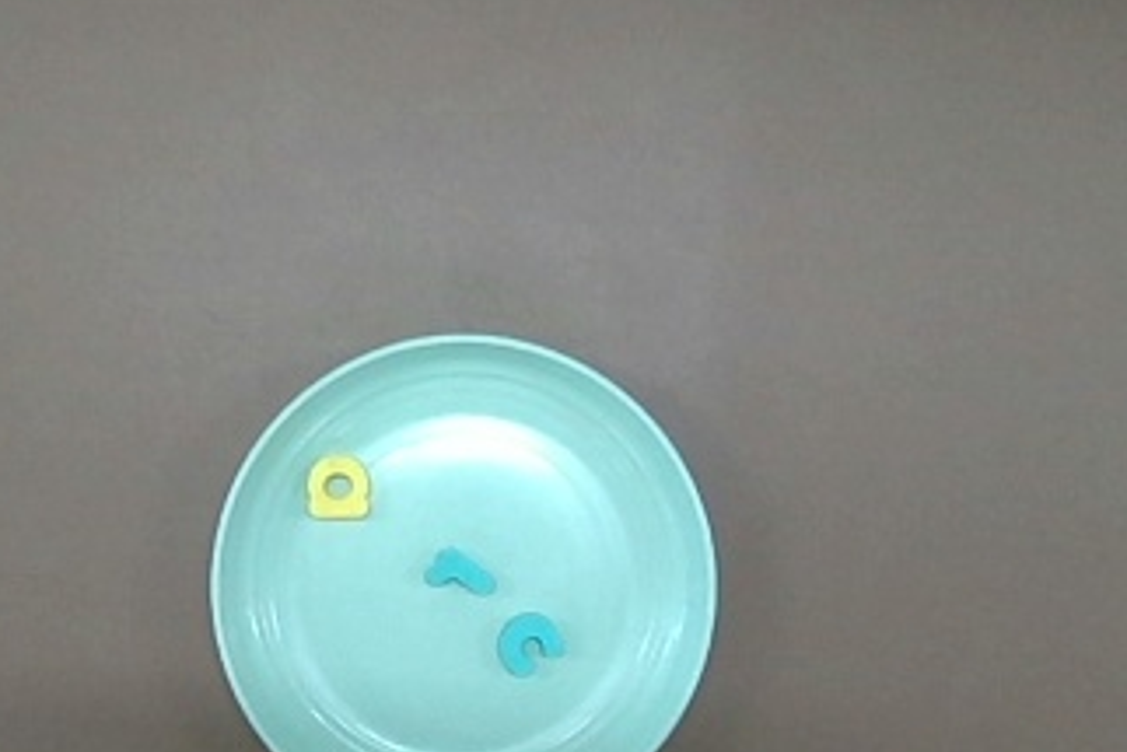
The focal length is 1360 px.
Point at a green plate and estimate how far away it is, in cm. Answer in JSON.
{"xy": [467, 655], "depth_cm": 54.9}
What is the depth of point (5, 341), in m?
0.565
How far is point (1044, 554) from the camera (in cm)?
55.4
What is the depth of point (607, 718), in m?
0.539
